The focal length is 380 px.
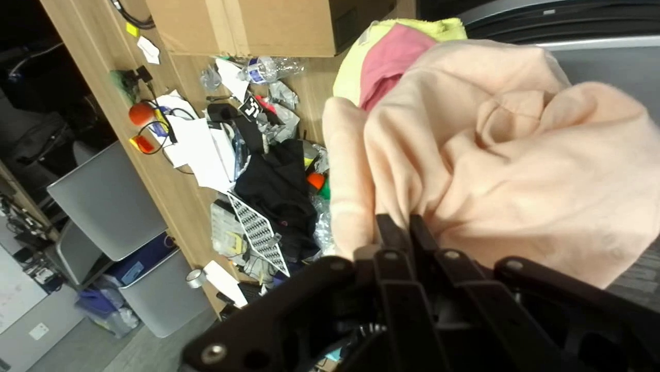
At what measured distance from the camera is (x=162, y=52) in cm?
110.0

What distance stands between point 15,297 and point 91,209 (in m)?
2.272

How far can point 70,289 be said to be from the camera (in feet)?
11.197

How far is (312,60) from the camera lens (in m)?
0.882

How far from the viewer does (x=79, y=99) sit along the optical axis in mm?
2614

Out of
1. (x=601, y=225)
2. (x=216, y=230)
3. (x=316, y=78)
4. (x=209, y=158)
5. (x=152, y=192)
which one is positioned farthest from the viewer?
(x=152, y=192)

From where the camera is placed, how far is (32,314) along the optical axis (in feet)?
10.546

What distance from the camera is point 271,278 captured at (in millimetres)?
1464

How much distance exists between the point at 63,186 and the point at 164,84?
76.5 cm

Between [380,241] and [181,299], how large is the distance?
2.110m

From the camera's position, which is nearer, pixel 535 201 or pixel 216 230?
pixel 535 201

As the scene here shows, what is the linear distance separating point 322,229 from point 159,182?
877 millimetres

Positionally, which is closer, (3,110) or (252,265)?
(252,265)

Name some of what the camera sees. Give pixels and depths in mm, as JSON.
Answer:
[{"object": "pink shirt", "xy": [394, 55], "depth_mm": 358}]

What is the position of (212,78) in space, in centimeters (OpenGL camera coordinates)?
(-33.4, 30.6, -106.0)

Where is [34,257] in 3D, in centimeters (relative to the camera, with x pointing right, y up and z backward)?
(-236.0, -54.6, -300.0)

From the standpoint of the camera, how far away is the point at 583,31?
1.116 feet

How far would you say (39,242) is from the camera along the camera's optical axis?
2.796 metres
